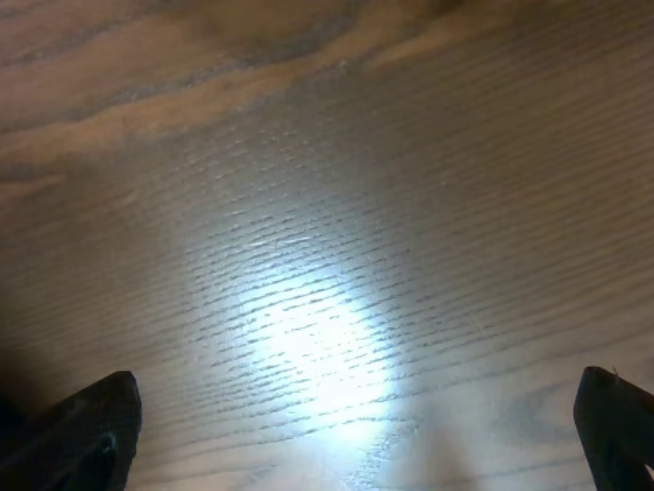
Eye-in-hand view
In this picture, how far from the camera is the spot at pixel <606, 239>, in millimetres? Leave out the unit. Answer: 200
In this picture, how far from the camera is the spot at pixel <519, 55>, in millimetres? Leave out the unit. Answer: 176
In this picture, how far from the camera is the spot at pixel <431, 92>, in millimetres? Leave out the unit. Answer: 182
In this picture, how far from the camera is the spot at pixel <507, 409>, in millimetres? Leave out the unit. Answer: 235
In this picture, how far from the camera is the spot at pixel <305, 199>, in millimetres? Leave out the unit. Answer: 200
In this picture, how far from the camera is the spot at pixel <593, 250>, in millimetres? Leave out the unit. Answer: 203
